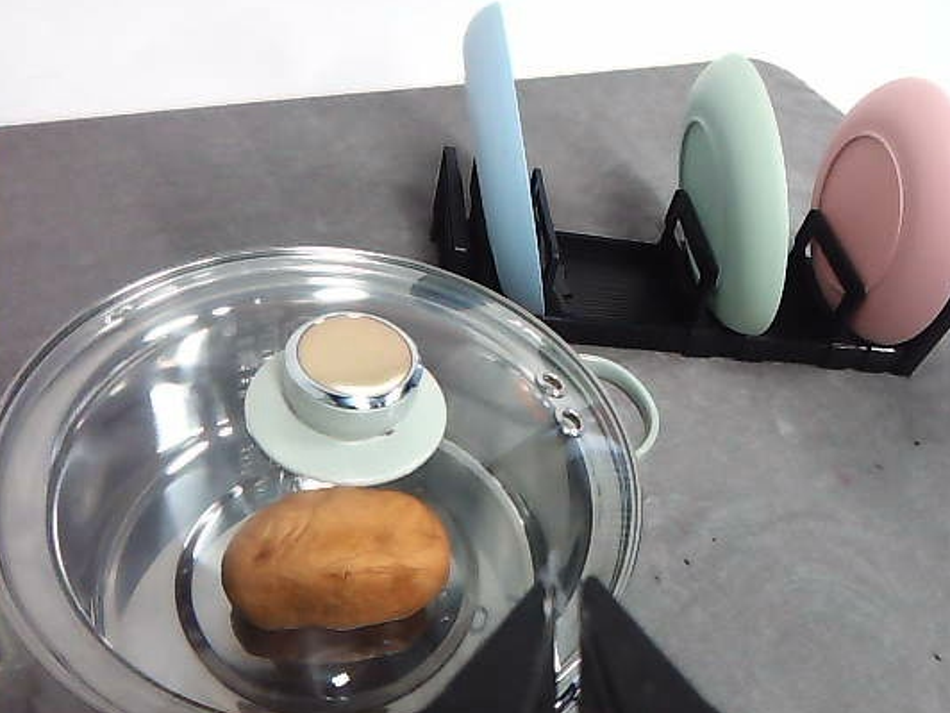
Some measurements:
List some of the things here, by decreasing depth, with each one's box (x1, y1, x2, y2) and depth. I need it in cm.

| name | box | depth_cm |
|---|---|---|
| green plate | [679, 54, 789, 334] | 52.1 |
| blue plate | [464, 4, 545, 315] | 46.1 |
| brown bread roll | [221, 488, 450, 631] | 33.3 |

